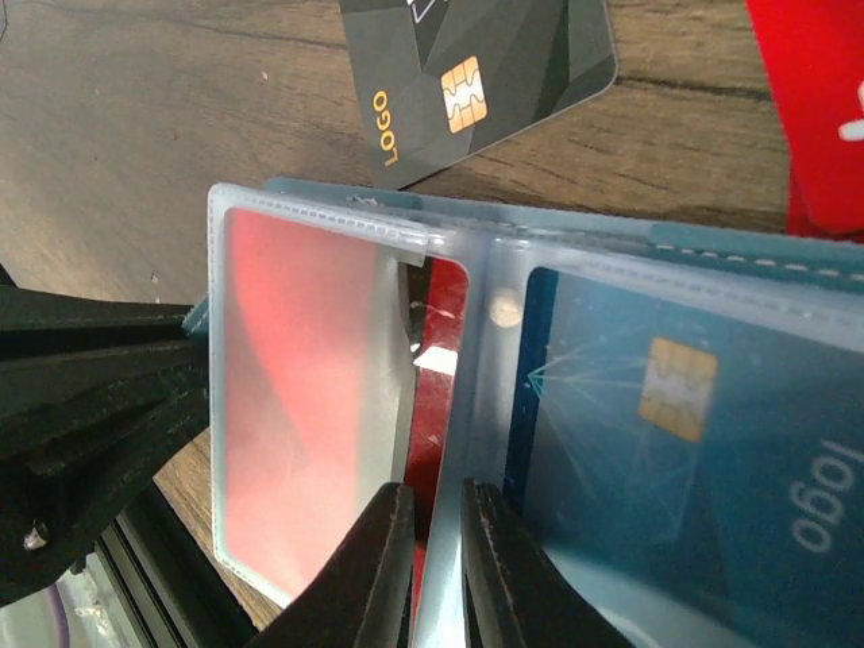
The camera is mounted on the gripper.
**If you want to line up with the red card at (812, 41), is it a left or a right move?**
Right

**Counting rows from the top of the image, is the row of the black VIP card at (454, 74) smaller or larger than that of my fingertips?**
Smaller

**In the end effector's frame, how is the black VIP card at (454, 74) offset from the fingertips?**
0.2cm right, 7.2cm up, 3.2cm forward

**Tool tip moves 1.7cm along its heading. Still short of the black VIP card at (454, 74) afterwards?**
Yes

